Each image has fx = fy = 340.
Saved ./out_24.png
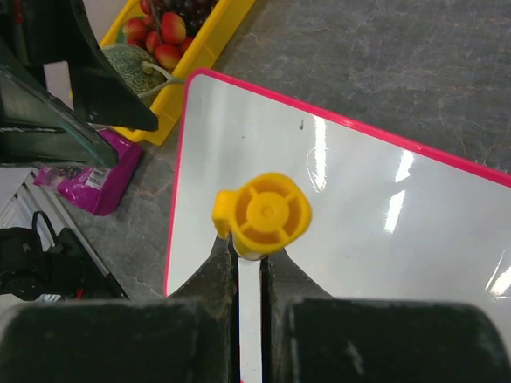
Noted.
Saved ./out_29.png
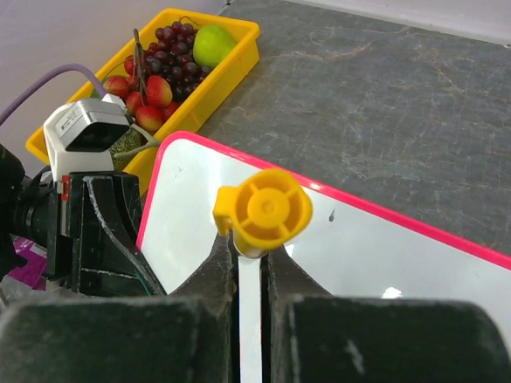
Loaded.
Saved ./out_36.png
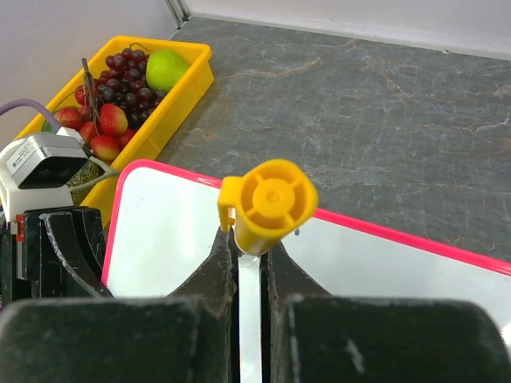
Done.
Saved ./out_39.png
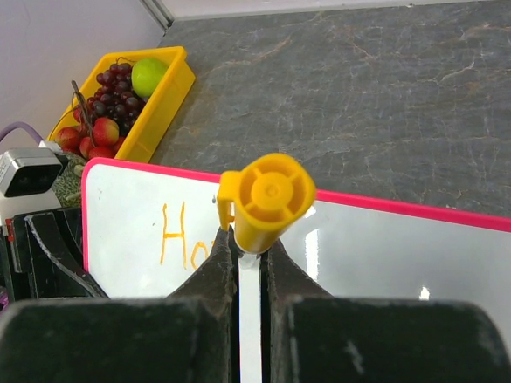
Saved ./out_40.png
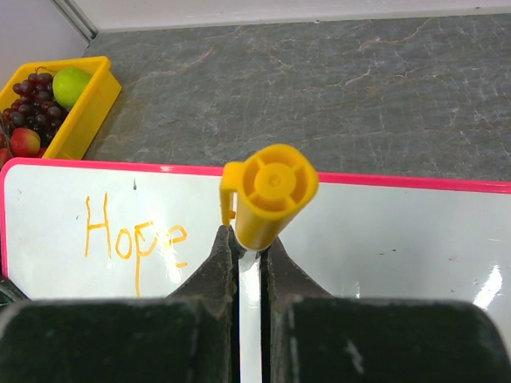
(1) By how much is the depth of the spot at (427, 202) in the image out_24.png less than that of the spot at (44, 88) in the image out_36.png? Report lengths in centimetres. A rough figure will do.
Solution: 42
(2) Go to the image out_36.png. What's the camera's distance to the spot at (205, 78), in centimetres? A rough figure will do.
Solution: 56
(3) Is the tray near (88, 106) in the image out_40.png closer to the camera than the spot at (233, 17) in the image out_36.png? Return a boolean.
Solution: True
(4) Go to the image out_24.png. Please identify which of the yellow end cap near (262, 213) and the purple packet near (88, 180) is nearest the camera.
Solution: yellow end cap
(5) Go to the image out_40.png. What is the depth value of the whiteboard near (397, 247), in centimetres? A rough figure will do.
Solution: 18
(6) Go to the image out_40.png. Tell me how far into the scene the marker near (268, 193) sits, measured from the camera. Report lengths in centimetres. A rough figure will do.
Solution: 6
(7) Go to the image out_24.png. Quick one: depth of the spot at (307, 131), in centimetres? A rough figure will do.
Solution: 24
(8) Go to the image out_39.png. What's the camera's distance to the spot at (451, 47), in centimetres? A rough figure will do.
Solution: 42
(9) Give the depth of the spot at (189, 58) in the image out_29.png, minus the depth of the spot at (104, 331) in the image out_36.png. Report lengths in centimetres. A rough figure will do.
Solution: 54
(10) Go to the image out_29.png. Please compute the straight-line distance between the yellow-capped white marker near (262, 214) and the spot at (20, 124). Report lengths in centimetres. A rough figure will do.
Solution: 70
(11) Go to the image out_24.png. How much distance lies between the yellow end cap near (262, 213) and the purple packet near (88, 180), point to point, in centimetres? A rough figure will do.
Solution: 53
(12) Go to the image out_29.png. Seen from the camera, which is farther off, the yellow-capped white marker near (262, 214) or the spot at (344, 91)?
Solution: spot at (344, 91)
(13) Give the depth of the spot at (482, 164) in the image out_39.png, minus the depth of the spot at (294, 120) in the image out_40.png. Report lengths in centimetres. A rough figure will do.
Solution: -12
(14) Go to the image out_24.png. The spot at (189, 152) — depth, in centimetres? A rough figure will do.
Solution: 34
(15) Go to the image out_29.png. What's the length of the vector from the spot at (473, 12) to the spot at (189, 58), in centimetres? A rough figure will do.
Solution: 43
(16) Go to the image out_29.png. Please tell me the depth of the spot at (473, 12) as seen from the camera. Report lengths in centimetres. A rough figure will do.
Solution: 48
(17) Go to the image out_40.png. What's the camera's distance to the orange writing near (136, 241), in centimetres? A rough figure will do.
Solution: 24
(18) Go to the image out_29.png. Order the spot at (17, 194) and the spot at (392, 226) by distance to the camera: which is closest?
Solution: spot at (392, 226)
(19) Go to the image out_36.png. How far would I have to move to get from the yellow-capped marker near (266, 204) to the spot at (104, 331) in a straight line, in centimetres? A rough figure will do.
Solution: 3
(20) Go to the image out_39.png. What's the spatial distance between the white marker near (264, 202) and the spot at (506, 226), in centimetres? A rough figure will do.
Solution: 14
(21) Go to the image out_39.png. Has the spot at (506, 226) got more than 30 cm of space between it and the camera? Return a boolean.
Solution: False
